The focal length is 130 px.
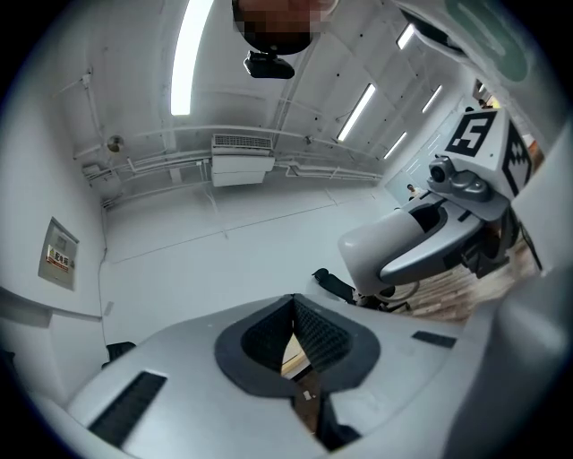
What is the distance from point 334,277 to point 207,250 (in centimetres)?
172.0

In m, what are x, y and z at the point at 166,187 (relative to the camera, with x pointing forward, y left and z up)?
(1.621, 1.851, 0.628)

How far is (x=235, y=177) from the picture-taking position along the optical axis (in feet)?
6.34

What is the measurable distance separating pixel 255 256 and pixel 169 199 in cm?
161.7

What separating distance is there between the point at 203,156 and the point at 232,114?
784 millimetres

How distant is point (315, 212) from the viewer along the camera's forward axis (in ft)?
8.49

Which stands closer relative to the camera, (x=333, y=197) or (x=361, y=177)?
(x=333, y=197)

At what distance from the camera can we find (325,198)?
2.97m

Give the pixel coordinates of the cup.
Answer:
(385, 246)

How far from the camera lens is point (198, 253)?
1485mm

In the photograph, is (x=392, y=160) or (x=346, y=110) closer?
(x=346, y=110)

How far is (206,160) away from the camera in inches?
65.83

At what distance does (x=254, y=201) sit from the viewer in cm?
222.4

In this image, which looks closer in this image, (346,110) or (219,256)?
(219,256)

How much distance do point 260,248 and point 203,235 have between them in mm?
781

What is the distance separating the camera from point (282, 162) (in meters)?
2.18

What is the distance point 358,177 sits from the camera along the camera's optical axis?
365.0 cm

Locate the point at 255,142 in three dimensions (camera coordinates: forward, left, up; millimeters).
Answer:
(1694, 454, 1209)
